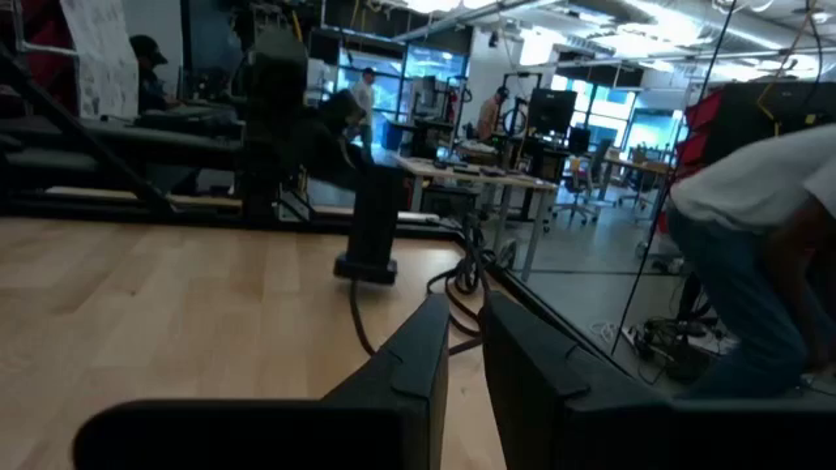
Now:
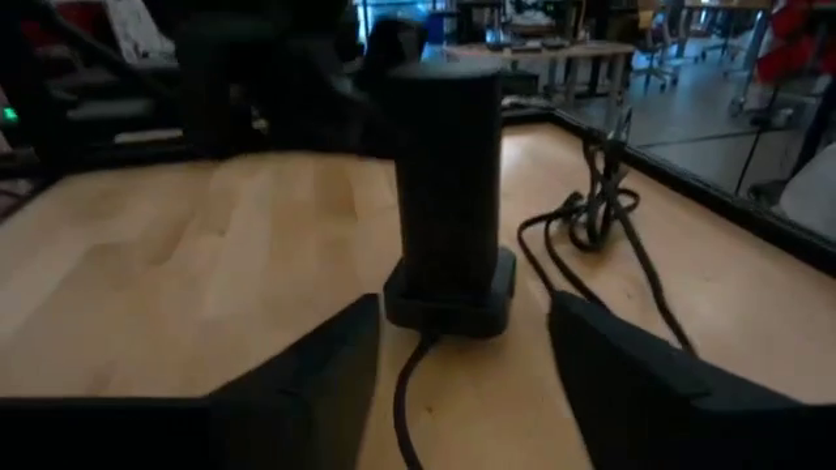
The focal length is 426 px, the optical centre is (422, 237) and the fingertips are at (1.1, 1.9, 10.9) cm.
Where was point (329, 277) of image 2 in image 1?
[224, 345]
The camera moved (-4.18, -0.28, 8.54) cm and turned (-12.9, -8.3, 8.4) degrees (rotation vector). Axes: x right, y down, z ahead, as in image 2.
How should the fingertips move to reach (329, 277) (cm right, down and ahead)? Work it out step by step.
Match in image 1: (224, 345)
Lens distortion: small, but the shift is too small to rely on once the turn is undone
Depth by eye: about 34.7 cm
Right of the camera = (x - centre x) * depth / focal length = (329 - 422) * 34.7 / 426 = -7.6 cm
Down from the camera = (y - centre y) * depth / focal length = (277 - 237) * 34.7 / 426 = 3.3 cm
Offset = (right, down, depth) - fingertips = (-7.6, 3.3, 34.7) - (1.1, 1.9, 10.9) = (-8.7, 1.4, 23.8) cm
Is that point where the fingertips would close? no
